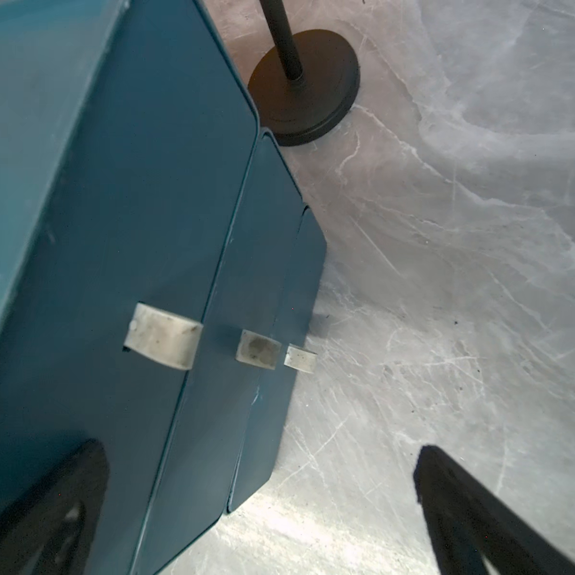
Q: How far apart sideways are the gripper tips and the drawer at 219,392, and in what direction, in cm?
A: 2.0 to the left
